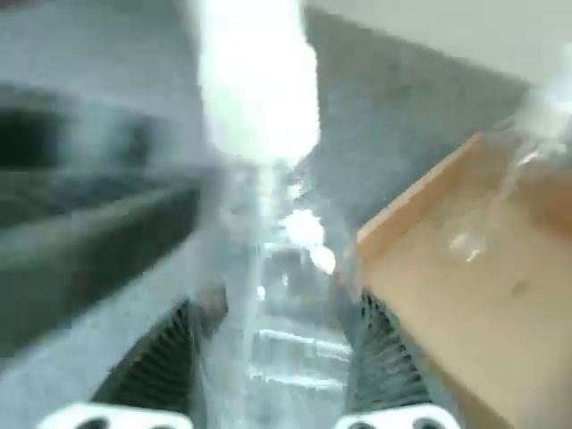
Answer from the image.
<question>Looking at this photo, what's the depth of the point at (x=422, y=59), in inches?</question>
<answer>~16.9 inches</answer>
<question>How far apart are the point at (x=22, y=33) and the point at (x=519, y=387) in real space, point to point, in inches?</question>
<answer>~25.9 inches</answer>
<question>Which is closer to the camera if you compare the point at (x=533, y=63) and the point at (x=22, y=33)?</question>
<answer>the point at (x=533, y=63)</answer>
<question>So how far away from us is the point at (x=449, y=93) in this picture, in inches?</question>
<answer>~15.7 inches</answer>
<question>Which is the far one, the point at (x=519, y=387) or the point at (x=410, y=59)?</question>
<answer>the point at (x=410, y=59)</answer>
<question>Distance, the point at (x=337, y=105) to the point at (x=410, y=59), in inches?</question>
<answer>~4.4 inches</answer>
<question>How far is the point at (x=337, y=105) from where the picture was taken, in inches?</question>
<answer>~15.6 inches</answer>
